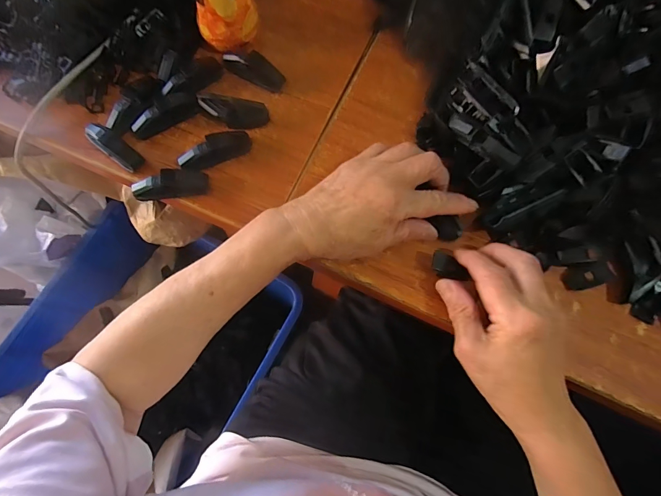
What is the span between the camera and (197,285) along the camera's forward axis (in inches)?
11.53

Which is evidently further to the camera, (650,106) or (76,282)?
(76,282)

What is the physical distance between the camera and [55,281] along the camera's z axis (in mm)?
622

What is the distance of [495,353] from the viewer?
28.7 centimetres

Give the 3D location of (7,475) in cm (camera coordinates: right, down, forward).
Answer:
(-17.8, 12.6, 18.5)

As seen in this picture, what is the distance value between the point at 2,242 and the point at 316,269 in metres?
0.671

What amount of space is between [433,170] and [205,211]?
21.2 cm

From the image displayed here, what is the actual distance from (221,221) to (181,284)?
0.278 ft

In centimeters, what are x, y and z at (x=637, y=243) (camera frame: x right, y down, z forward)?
(26.4, -0.3, 35.4)

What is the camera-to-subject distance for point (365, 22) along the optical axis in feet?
1.454

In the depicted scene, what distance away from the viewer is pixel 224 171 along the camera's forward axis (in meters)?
0.374

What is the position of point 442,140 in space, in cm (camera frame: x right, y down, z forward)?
(10.8, -10.6, 38.7)

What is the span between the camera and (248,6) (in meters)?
0.390

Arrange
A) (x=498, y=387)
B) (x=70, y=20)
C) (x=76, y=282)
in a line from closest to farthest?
(x=498, y=387), (x=70, y=20), (x=76, y=282)

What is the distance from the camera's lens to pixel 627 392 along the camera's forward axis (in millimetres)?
340

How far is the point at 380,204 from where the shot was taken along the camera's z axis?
12.12 inches

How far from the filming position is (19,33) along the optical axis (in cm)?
38.8

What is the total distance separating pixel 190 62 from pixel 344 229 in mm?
274

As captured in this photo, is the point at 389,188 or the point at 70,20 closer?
the point at 389,188

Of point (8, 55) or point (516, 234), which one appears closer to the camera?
point (516, 234)

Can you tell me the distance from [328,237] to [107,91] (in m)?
0.312

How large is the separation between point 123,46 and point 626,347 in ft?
1.903

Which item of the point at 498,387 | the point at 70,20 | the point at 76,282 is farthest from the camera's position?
the point at 76,282
